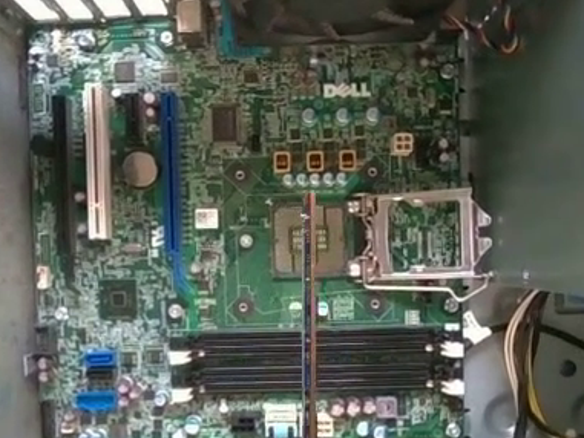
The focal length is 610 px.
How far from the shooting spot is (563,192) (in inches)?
9.61

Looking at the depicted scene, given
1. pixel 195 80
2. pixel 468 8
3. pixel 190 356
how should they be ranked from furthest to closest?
pixel 195 80 → pixel 190 356 → pixel 468 8

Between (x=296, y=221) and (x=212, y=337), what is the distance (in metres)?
0.08

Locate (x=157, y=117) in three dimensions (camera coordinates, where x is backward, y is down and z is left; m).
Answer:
(-0.345, -0.057, 0.076)

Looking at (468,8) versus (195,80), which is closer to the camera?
(468,8)

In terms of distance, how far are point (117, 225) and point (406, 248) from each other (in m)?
0.17

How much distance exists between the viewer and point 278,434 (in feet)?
1.05

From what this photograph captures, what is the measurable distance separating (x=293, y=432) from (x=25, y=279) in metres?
0.17

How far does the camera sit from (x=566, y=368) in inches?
13.90

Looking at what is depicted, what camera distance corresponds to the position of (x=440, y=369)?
12.94 inches

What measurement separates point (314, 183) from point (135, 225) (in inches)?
4.13

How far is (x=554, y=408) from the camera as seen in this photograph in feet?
1.16

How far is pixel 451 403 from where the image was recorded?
0.34 metres

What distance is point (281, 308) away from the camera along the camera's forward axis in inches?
13.51

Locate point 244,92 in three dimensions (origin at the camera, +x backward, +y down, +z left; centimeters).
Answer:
(-35.0, -7.1, 2.7)

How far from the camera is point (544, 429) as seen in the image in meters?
0.33

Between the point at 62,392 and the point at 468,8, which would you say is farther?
the point at 62,392

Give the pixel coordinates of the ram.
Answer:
(307,328)
